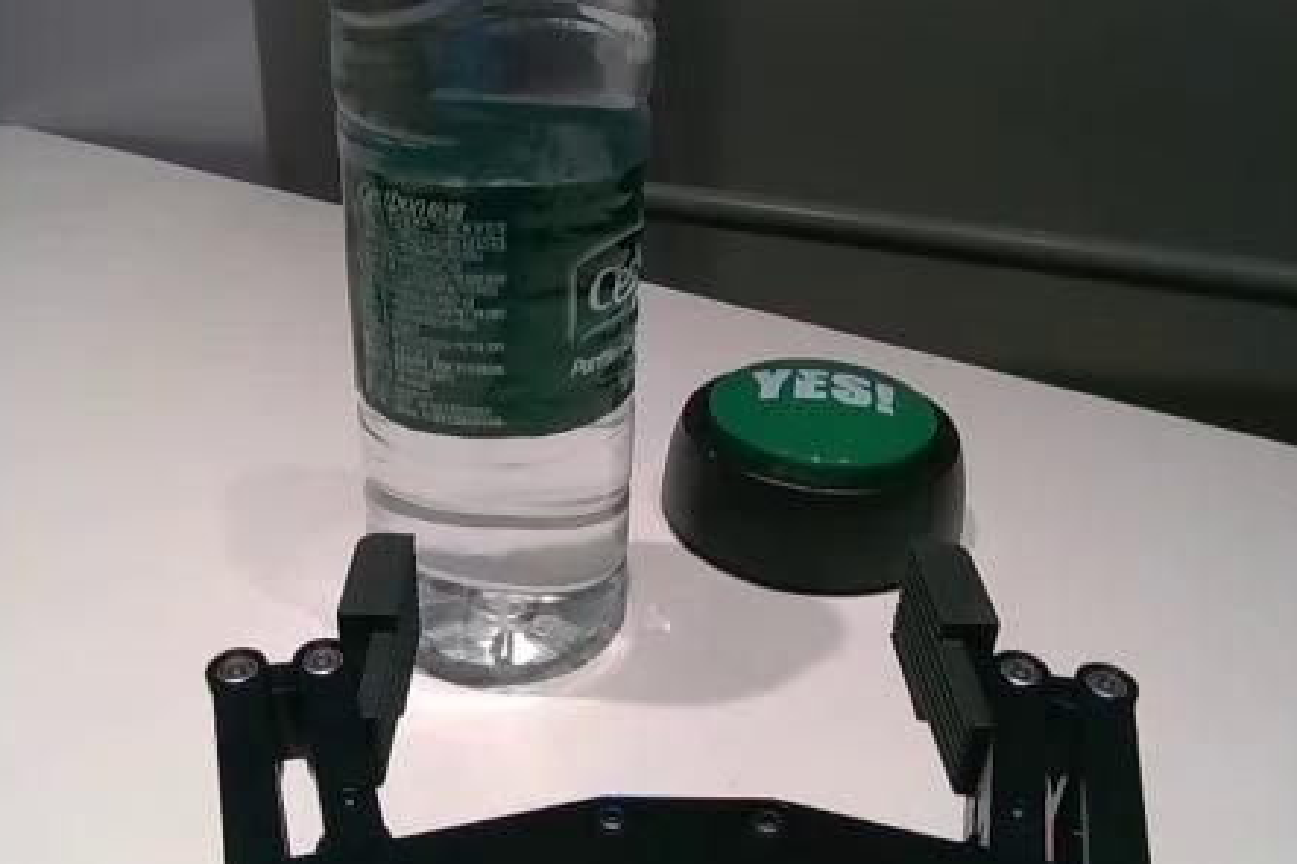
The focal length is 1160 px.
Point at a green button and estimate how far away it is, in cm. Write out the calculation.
Pixel: (821, 423)
Endpoints: (708, 407), (932, 439)
Apparent span = √((932 - 708)² + (439 - 407)²) = 226 px
Physical span ≈ 6.2 cm
Depth = focal length × physical span / apparent span = 1160 × 6.2 / 226 = 31.8 cm
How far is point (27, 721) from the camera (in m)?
0.267
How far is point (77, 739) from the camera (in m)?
0.262
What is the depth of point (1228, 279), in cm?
61.9
